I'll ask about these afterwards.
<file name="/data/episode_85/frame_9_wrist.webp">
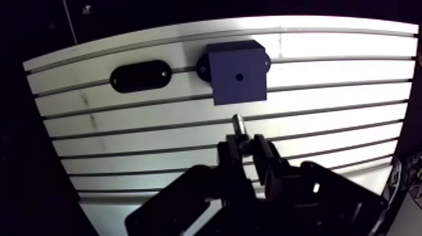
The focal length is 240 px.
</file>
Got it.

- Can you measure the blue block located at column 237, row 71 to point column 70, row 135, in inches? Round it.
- A string stretched from the blue block located at column 237, row 71 to point column 70, row 135 would measure 14 in.
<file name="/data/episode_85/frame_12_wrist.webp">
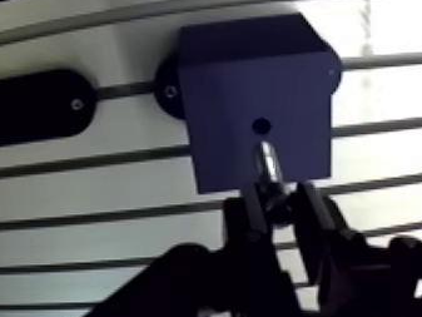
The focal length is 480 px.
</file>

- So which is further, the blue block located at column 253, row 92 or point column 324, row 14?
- Of the blue block located at column 253, row 92 and point column 324, row 14, the one with the larger depth is point column 324, row 14.
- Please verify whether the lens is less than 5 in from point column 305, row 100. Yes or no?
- No
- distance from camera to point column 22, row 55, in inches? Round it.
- The distance between the lens and point column 22, row 55 is 11 in.
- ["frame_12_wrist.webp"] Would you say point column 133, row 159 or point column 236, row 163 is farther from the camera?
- For point column 133, row 159 versus point column 236, row 163, the deeper object is point column 133, row 159.
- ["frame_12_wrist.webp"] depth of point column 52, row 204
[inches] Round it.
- The scene depth at point column 52, row 204 is 14 in.
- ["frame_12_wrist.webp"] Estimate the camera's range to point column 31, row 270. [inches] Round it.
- The estimated depth of point column 31, row 270 from the camera is 15 in.
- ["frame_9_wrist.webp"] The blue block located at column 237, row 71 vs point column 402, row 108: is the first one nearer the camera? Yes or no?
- Yes
